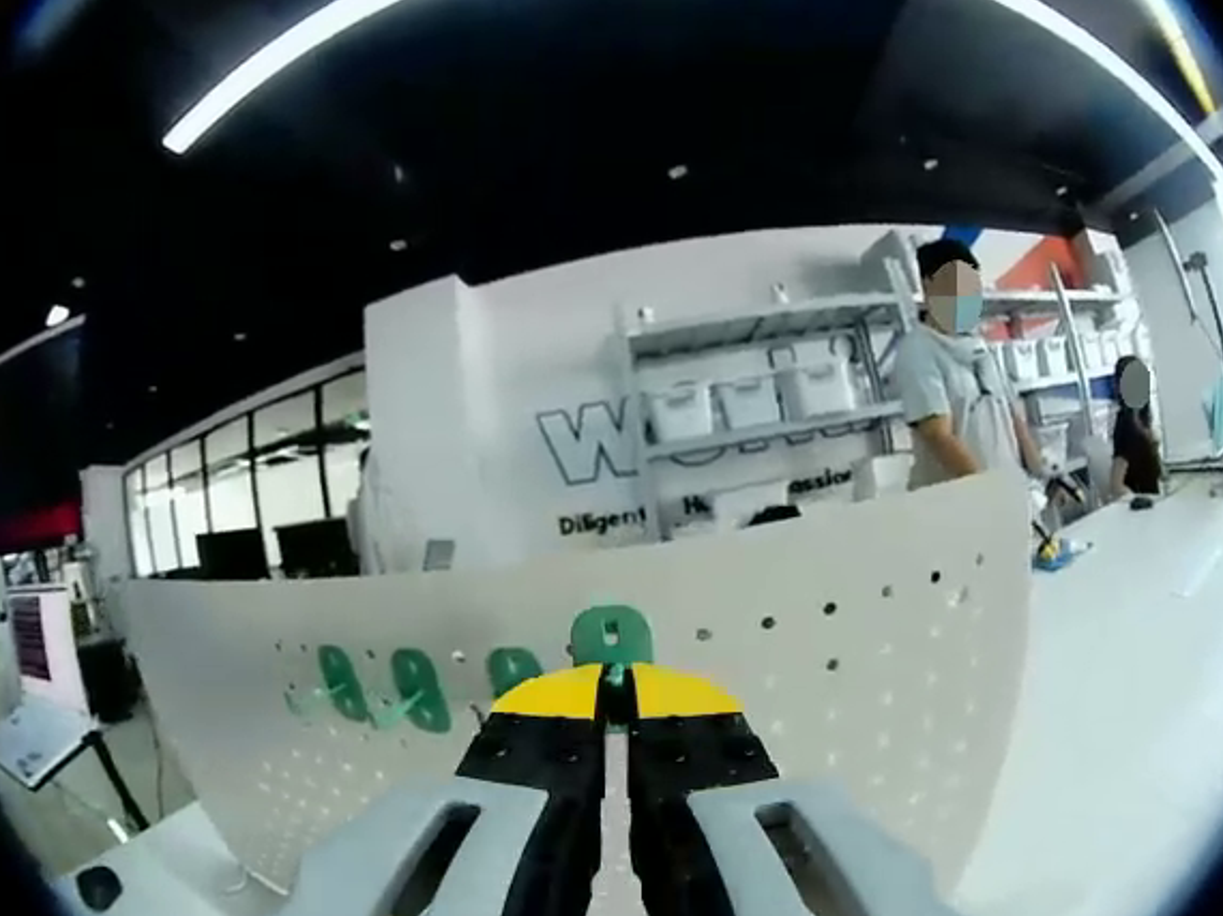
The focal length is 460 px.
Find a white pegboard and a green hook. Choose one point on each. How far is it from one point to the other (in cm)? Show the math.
White pegboard: at (820, 631), depth: about 16.0 cm
Green hook: at (608, 636), depth: about 13.3 cm
Difference in the image plane: about 8.6 cm
Depth difference = 16.0 - 13.3 = 2.7 cm
Distance = sqrt(difference in the image plane^2 + depth difference^2) = sqrt(8.6^2 + 2.7^2) = 9.0 cm
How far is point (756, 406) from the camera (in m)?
2.015
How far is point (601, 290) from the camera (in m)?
2.730
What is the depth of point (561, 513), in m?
2.701
